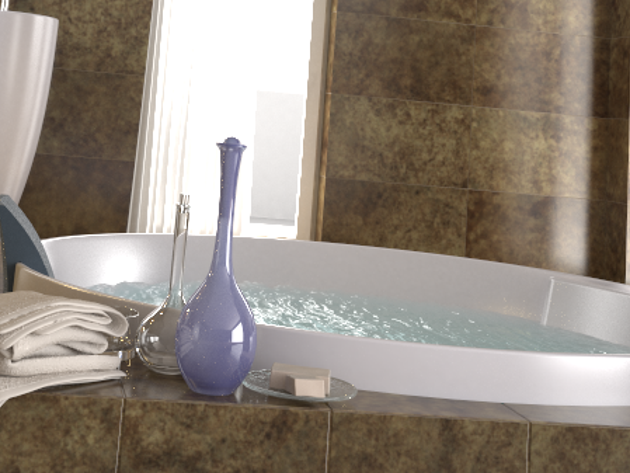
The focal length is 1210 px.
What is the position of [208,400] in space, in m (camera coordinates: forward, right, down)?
(2.07, -0.17, 0.25)

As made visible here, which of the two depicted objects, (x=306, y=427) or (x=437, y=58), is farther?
(x=437, y=58)

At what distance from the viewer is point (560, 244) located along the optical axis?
5619 millimetres

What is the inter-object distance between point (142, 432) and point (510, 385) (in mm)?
665

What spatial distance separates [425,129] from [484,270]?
1.64 metres

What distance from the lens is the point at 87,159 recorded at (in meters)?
5.13

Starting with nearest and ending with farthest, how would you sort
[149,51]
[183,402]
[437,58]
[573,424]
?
[183,402]
[573,424]
[149,51]
[437,58]

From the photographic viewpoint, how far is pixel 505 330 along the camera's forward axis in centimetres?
348

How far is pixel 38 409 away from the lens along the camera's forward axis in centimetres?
200

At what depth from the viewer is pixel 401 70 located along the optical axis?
17.7 ft

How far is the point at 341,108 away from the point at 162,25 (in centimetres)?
86

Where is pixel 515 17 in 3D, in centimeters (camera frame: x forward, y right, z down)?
(548, 91, -96)

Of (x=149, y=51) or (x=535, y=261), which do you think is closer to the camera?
(x=149, y=51)

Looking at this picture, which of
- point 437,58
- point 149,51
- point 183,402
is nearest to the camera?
point 183,402

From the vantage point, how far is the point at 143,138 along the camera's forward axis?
512 centimetres

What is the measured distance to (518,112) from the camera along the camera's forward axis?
5.52m

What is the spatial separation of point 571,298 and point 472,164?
76.3 inches

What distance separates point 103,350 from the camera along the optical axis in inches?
83.7

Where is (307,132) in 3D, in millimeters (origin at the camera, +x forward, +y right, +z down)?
(5427, -27, -446)

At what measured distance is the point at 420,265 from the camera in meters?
3.95

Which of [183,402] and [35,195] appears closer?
[183,402]

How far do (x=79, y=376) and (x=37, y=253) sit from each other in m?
0.82

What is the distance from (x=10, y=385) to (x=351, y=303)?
1781mm
